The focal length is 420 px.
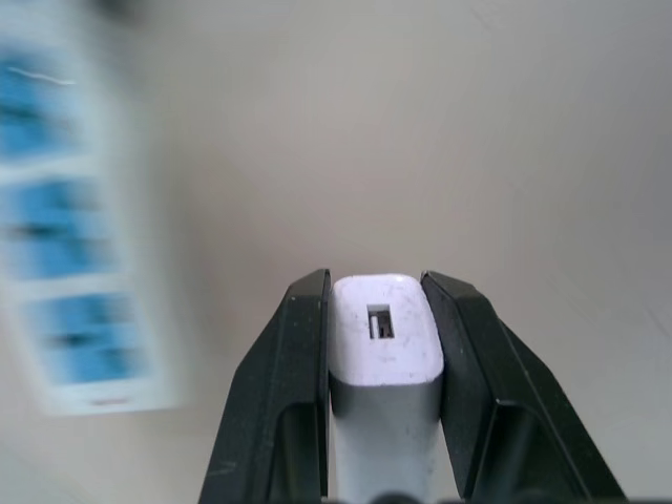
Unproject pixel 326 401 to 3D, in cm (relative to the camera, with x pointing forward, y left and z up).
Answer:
(6.6, 0.1, -2.4)

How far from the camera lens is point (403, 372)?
0.078m

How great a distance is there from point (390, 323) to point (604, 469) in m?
0.043

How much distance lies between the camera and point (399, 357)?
0.081 m

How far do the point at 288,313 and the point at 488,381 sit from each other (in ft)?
0.124

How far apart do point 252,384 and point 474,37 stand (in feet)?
0.439

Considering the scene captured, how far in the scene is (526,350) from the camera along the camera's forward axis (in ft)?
0.230

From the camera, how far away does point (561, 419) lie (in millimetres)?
62

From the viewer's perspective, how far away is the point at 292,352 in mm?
70

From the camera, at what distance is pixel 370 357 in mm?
81

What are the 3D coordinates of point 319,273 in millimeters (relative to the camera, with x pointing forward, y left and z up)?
(103, 4, -5)

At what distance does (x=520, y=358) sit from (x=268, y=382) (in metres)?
0.042

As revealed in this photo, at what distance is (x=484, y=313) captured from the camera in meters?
0.078

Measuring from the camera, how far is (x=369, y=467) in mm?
88

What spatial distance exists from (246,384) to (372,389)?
2.4cm

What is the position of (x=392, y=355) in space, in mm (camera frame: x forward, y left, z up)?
(81, -11, -20)

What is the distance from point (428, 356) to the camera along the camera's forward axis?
0.081m
